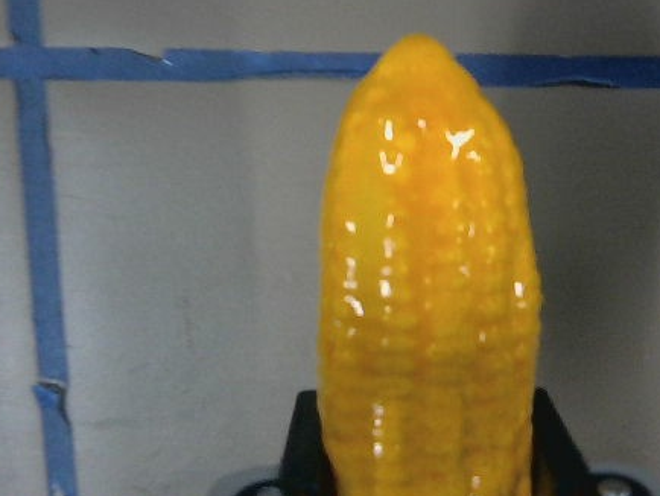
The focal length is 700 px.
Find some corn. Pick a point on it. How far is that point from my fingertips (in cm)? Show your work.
Where the fingertips would meet: pixel (421, 436), depth ≈ 16.0 cm
Corn: pixel (431, 283), depth ≈ 13.7 cm
Forward = object depth - fingertip depth = 13.7 - 16.0 = -2.3 cm
Right of the fingertips ≈ 0.0 cm
Down from the fingertips ≈ -3.8 cm
Total distance = √(forward² + right² + down²) = √((-2.3)² + 0.0² + (-3.8)²) = 4.4 cm
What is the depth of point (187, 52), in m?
0.205
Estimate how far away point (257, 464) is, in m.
0.231
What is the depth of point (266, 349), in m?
0.223
